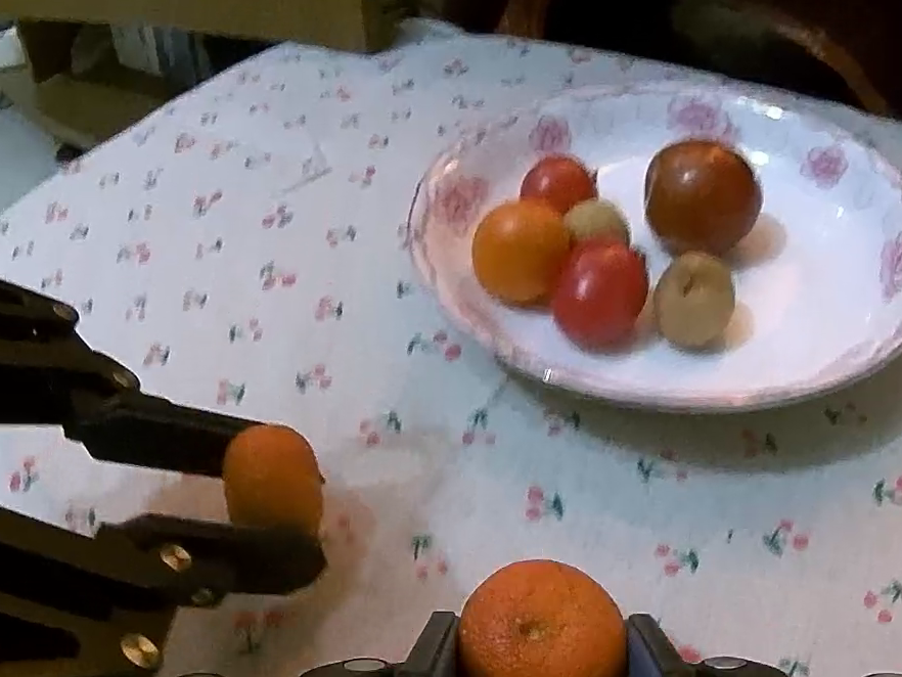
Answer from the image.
Question: Give me the range from the camera to the small red tomato at (602, 288). Roughly is fine.
Answer: 22 cm

Question: open gripper how much for the small red tomato at (602, 288)? Roughly is fine.
Answer: 3 cm

Question: distance camera the white flowered plate
Roughly is fine.
Answer: 25 cm

